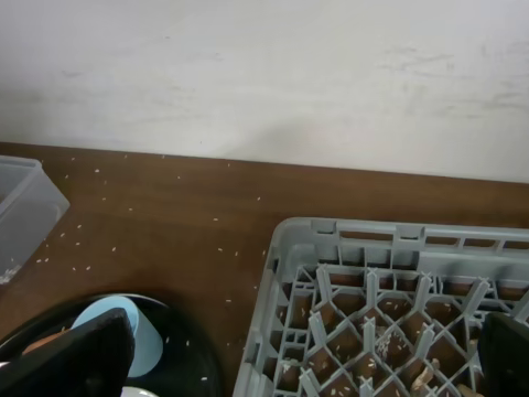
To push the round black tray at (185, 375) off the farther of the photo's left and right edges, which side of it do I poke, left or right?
left

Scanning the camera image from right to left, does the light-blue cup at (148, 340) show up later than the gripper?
yes

